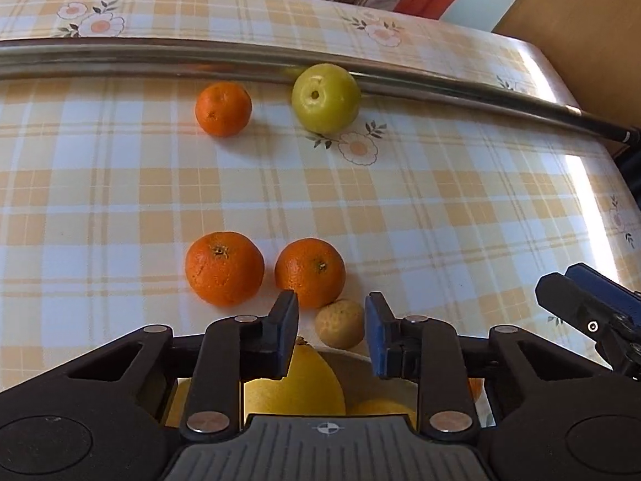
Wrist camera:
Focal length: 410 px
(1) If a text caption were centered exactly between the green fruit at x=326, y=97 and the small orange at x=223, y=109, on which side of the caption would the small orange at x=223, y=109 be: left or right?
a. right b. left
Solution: b
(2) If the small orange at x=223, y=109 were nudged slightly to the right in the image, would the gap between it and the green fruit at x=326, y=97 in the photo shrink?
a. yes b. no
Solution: a
